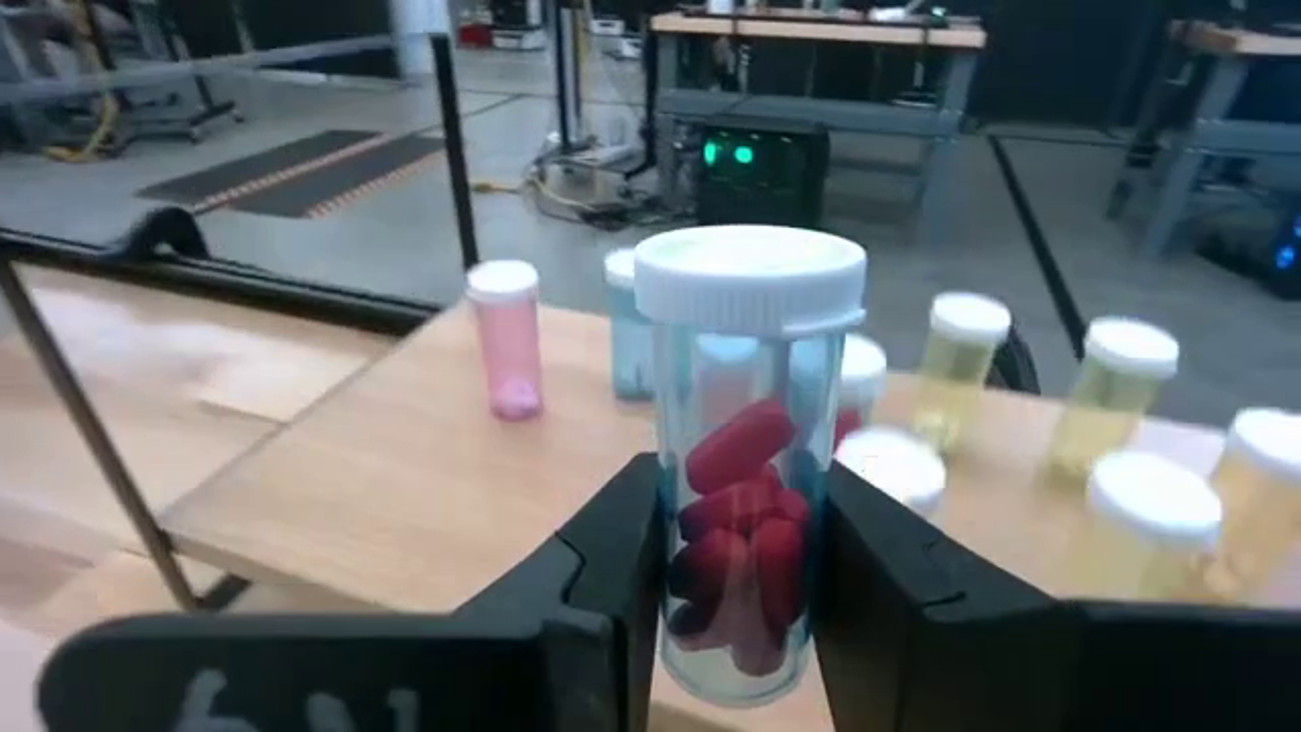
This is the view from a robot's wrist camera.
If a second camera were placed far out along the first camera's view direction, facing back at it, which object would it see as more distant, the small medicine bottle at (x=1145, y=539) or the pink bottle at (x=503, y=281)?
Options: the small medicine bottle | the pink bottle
the small medicine bottle
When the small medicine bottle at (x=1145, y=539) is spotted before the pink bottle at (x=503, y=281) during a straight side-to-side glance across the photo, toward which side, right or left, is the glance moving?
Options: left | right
left
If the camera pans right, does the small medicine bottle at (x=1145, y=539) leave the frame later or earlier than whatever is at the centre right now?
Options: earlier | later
later
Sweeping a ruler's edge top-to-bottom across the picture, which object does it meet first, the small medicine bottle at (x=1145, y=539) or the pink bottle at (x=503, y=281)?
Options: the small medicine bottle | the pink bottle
the pink bottle
